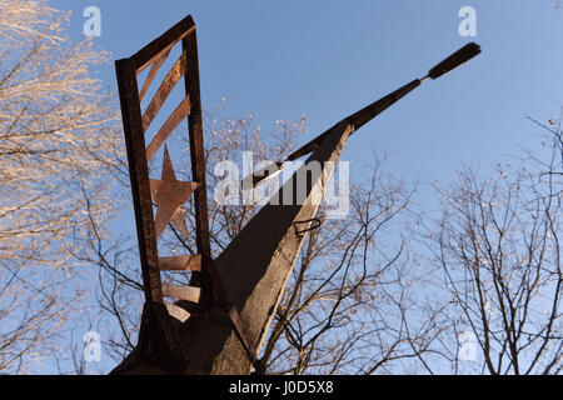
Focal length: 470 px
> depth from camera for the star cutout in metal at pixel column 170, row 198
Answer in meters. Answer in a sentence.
The estimated depth of the star cutout in metal at pixel column 170, row 198 from the camera is 2.669 meters.
